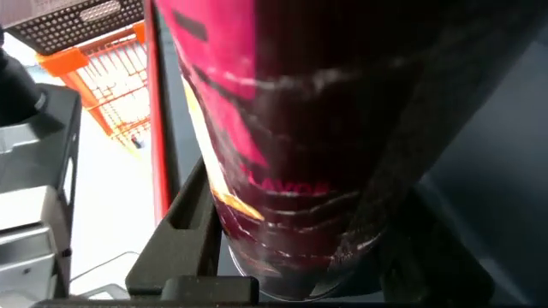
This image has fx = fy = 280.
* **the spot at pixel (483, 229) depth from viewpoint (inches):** 6
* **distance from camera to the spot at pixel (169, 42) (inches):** 11
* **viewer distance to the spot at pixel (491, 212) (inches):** 7
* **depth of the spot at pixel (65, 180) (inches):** 15
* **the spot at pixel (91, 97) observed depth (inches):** 27
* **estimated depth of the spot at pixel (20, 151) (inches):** 15
